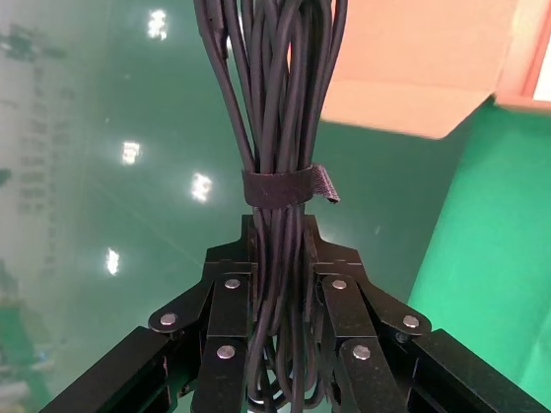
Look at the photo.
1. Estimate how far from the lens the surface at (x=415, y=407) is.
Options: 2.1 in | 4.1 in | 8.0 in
4.1 in
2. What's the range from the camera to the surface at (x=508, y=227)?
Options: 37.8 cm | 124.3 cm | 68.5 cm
37.8 cm
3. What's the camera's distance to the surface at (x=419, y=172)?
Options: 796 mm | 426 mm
426 mm
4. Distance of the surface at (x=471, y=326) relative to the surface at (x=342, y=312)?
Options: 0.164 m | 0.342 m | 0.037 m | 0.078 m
0.342 m
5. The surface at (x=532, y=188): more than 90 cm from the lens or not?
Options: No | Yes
No
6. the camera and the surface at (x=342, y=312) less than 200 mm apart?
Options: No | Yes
Yes
